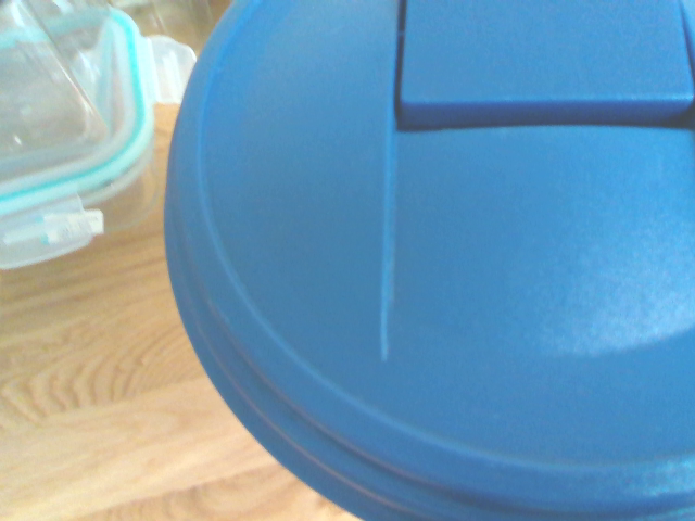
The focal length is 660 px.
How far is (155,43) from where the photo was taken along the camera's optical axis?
0.350 metres

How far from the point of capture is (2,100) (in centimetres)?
35.4

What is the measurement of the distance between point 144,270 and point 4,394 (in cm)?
9.0

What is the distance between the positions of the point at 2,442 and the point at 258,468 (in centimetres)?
12.4

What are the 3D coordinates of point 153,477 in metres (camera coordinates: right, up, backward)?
(-0.089, -0.102, -0.303)

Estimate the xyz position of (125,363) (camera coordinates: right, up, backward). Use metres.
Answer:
(-0.112, -0.054, -0.332)

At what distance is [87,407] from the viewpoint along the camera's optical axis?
0.322m

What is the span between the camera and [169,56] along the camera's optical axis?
34.9 cm

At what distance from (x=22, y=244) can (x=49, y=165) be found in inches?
1.57

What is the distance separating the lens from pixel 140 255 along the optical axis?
36.2cm

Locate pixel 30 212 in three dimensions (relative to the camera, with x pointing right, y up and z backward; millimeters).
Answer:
(-146, 19, -304)

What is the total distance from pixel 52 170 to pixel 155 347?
0.099 m

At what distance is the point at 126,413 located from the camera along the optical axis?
1.047 ft

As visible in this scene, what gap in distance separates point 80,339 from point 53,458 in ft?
0.196

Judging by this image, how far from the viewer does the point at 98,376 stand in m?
0.329

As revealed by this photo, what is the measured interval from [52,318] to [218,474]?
12.4 cm

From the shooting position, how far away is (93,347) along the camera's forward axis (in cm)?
33.7

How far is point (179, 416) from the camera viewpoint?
0.317 m
